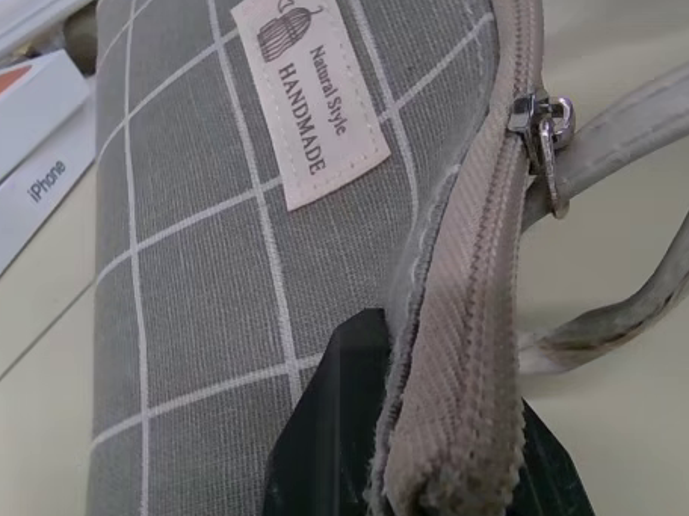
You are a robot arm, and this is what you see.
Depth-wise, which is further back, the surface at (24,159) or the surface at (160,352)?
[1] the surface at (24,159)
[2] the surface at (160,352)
[1] the surface at (24,159)
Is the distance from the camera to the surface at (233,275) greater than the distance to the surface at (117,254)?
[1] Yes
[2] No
[2] No
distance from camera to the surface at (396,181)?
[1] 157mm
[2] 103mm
[2] 103mm
